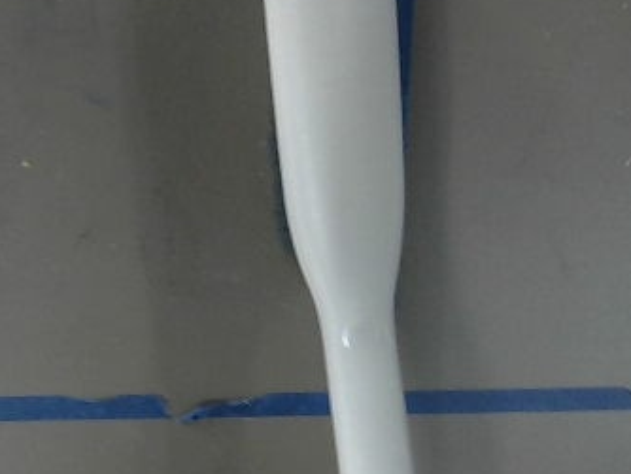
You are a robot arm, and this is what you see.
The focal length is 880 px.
What's the distance to the spot at pixel column 161, row 335 from the camera position, in cm? A rough figure will do. Leave out the unit.
33
Give me the range from the camera to the spot at pixel column 27, row 355. Give it in cm. A rough figure will do. Leave out the unit.
32
Can you tell me which is farther away, the spot at pixel column 350, row 450 or the spot at pixel column 609, row 0?
spot at pixel column 609, row 0
what is distance between the spot at pixel column 27, row 355 and the spot at pixel column 575, row 278
Give it in cm. A rough figure will do. Leave out the unit.
21
What's the camera's distance to the spot at pixel column 252, row 176, in cm? A rough figure will do. Leave out the unit.
32
